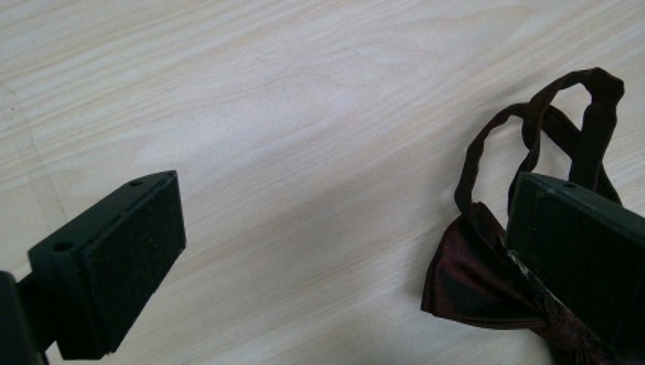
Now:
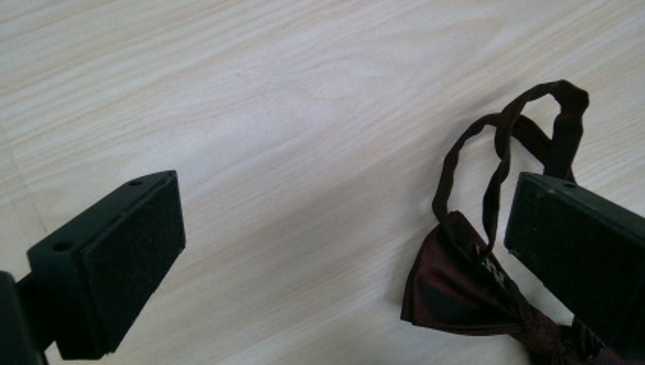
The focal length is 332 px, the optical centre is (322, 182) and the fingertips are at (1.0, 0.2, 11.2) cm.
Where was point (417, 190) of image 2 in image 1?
[439, 180]
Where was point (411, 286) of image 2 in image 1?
[432, 277]
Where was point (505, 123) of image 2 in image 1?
[534, 113]
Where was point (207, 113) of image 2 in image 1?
[227, 97]
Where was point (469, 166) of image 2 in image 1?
[494, 156]
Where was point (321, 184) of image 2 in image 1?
[341, 172]
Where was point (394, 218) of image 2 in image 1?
[415, 207]
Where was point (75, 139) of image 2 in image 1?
[93, 120]
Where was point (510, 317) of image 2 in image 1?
[534, 311]
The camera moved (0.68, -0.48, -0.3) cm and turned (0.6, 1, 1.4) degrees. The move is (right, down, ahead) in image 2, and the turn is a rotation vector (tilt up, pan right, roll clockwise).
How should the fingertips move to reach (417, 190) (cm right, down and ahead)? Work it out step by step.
In image 1: (439, 180)
Lens distortion: small
Corrected for the turn = (439, 180) rotated by (-0.6, -1, -1.4) degrees = (432, 181)
Shift in x = 432 - 417 = 15 px
Pixels from centre = 432 - 322 = 110 px
Depth = (focal length * move right - pixels from centre * move ahead) / shift = (332 * 0.68 - 110 * (-0.3)) / 15 = (225.76 - (-33)) / 15 = 258.76 / 15 = 17.3 cm
Right of the camera = (x - centre x) * depth / focal length = (417 - 322) * 17.3 / 332 = 5.0 cm
Down from the camera = (y - centre y) * depth / focal length = (190 - 182) * 17.3 / 332 = 0.4 cm
Offset = (right, down, depth) - fingertips = (5.0, 0.4, 17.3) - (1.0, 0.2, 11.2) = (4.0, 0.2, 6.1) cm
Between the fingers? no
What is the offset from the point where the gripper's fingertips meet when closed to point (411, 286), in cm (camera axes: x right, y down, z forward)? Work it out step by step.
In image 1: (432, 277)
Lens distortion: small
Corrected for the turn = (432, 277) rotated by (-0.6, -1, -1.4) degrees = (428, 278)
Shift in x = 428 - 411 = 17 px
Pixels from centre = 428 - 322 = 106 px
Depth = (focal length * move right - pixels from centre * move ahead) / shift = (332 * 0.68 - 106 * (-0.3)) / 17 = (225.76 - (-31.8)) / 17 = 257.56 / 17 = 15.2 cm
Right of the camera = (x - centre x) * depth / focal length = (411 - 322) * 15.2 / 332 = 4.1 cm
Down from the camera = (y - centre y) * depth / focal length = (286 - 182) * 15.2 / 332 = 4.8 cm
Offset = (right, down, depth) - fingertips = (4.1, 4.8, 15.2) - (1.0, 0.2, 11.2) = (3.1, 4.6, 4.0) cm
Between the fingers? no
